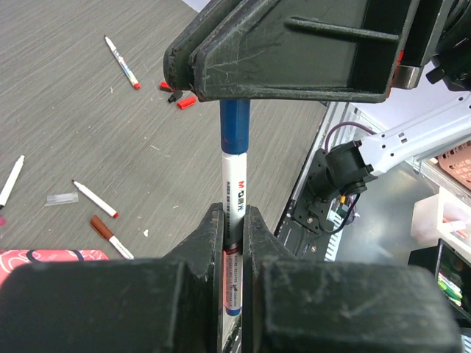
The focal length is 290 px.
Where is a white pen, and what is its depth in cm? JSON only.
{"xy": [81, 187], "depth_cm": 43.4}
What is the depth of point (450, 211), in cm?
66.6
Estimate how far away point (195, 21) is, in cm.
9.6
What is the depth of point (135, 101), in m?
0.536
